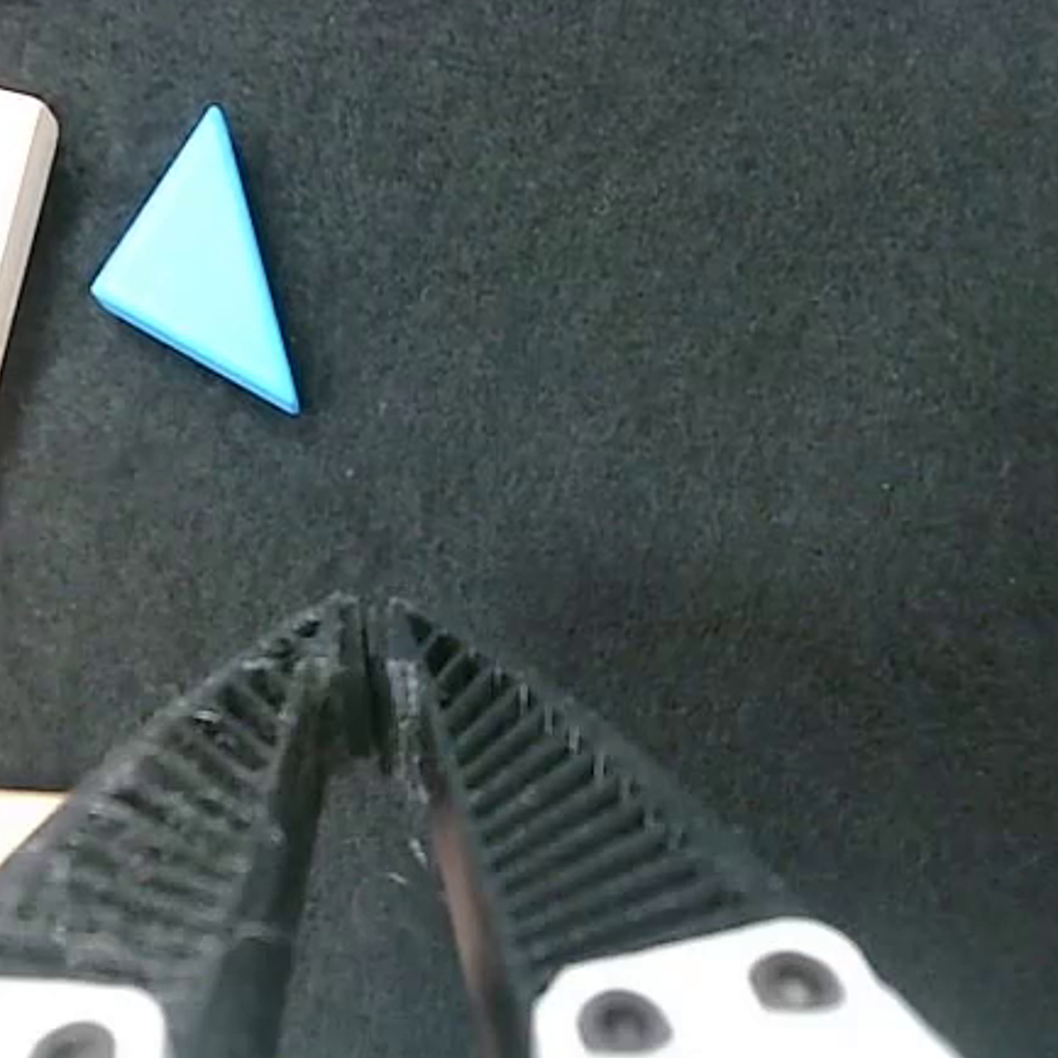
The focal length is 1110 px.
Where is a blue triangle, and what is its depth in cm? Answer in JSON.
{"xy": [204, 269], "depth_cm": 16.0}
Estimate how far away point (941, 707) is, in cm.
16.3
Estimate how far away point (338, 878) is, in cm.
15.5
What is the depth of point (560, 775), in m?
0.102
